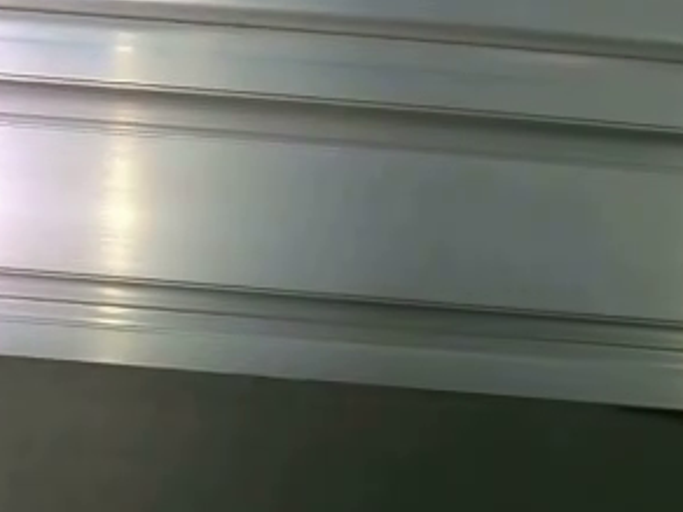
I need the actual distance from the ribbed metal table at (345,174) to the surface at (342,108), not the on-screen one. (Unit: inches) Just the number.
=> 0.6
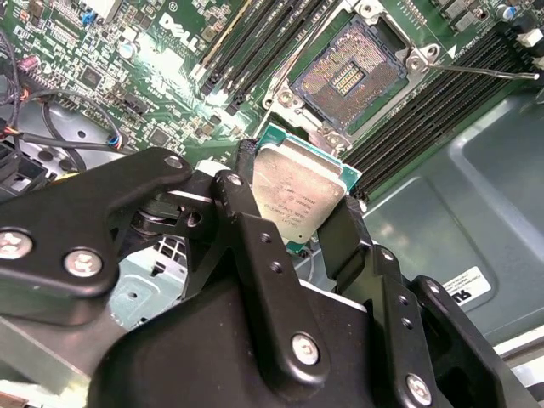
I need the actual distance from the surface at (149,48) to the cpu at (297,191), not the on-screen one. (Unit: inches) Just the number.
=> 5.7
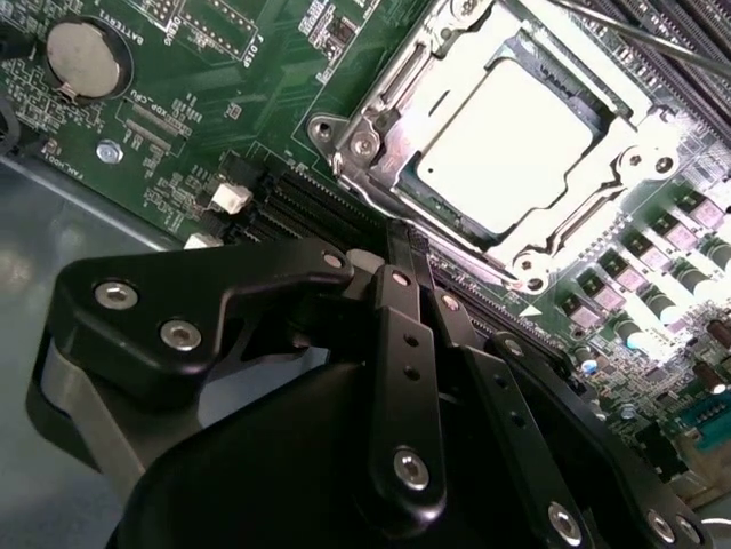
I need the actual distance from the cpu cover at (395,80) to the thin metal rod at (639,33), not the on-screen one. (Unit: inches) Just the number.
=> 2.7
